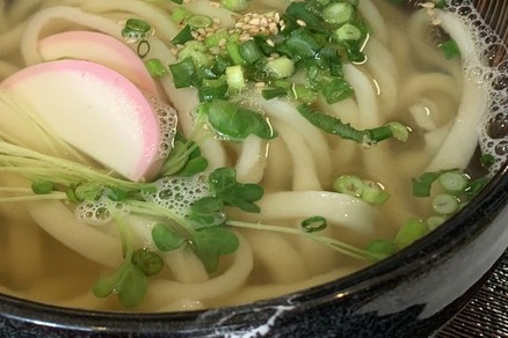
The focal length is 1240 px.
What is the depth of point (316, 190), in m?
0.310
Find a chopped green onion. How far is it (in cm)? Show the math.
Location: (361, 189)
Endpoints: (334, 181), (387, 198)
Size in pixels = sqrt((387 - 334)**2 + (198 - 181)**2) = 56 px
True size ~ 1.4 cm
Distance from the camera = focal length * true size / size in pixels = 1240 * 1.4 / 56 = 31.0 cm
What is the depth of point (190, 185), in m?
0.308
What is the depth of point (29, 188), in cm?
31.6
